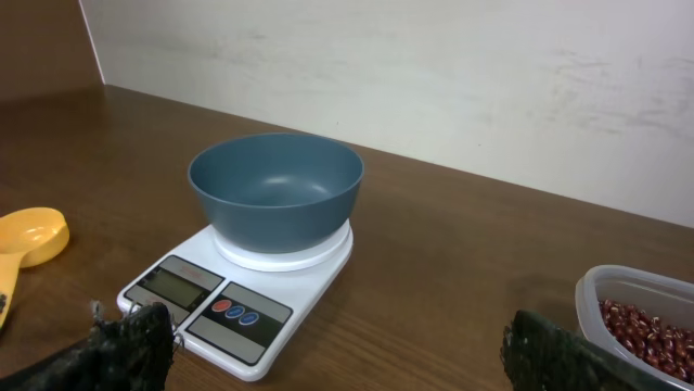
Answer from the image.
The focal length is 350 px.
Q1. The gripper needs to line up with the bowl seen at (275, 180); what side-to-side move does that take? [cm]
A1. left 8.4

Q2. Robot, how far are your fingertips from the yellow scoop? [cm] Digits only.
A2. 41.7

Q3. What distance is the scale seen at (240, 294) from the robot's fingertips? [cm] Digits only.
A3. 23.4

